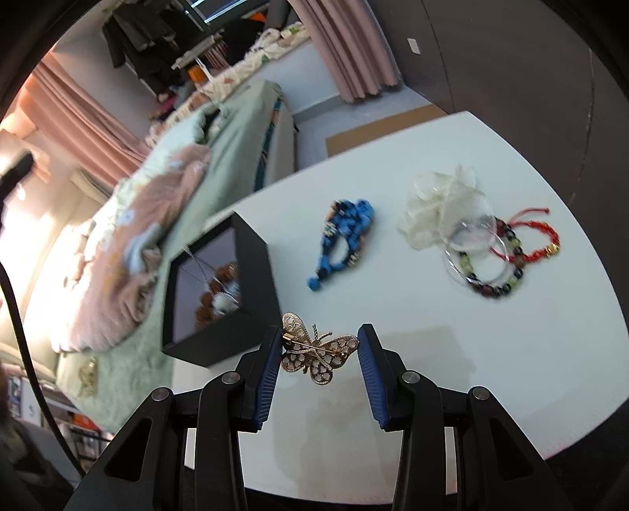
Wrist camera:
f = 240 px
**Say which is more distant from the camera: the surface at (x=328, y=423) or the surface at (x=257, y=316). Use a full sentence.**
Given the surface at (x=328, y=423) and the surface at (x=257, y=316), the farther one from the lens is the surface at (x=257, y=316).

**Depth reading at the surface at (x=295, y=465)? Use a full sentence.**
From the viewpoint of this photo, the surface at (x=295, y=465) is 134 mm away.

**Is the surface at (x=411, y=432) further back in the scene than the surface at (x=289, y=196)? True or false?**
false

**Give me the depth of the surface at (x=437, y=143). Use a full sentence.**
The camera is separated from the surface at (x=437, y=143) by 227 mm.

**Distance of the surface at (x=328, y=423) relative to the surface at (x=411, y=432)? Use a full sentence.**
The distance of the surface at (x=411, y=432) from the surface at (x=328, y=423) is about 113 mm.

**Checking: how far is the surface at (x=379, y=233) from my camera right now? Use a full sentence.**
By my estimate, the surface at (x=379, y=233) is 207 mm from the camera.

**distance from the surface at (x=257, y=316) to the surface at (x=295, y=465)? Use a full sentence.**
The distance separating the surface at (x=257, y=316) and the surface at (x=295, y=465) is roughly 118 mm.

